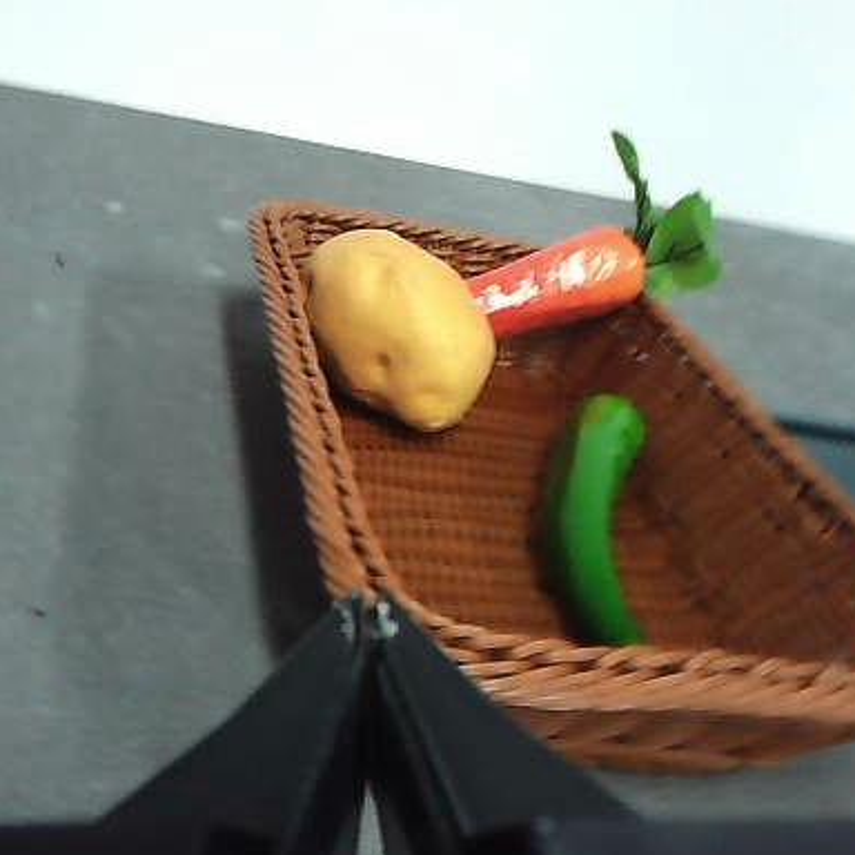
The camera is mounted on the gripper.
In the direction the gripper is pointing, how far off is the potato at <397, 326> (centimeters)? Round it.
Approximately 25 cm.
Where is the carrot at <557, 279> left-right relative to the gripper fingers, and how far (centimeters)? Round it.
Right: 8 cm.
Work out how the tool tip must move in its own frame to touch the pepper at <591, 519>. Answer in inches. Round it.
Right: 3 in; down: 3 in; forward: 8 in.
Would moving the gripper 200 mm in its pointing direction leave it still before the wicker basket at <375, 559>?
No.
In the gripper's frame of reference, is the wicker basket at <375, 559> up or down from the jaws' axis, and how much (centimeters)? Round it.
Down: 4 cm.
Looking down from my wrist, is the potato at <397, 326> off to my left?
No.
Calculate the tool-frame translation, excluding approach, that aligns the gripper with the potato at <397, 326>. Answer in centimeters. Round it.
Right: 1 cm; down: 3 cm.
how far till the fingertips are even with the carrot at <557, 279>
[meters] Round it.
Approximately 0.33 m.
